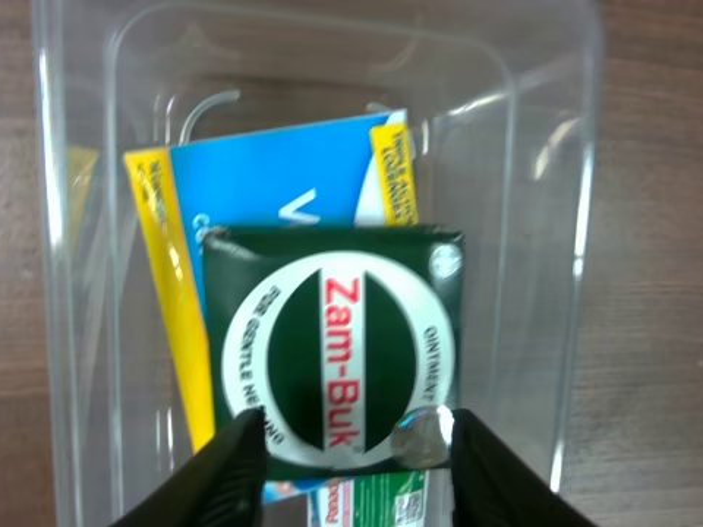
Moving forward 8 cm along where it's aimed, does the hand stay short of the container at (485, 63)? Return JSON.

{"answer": true}

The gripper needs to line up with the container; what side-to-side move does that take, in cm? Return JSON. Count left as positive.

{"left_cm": -5.7}

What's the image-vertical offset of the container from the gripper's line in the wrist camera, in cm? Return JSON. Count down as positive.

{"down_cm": -5.9}

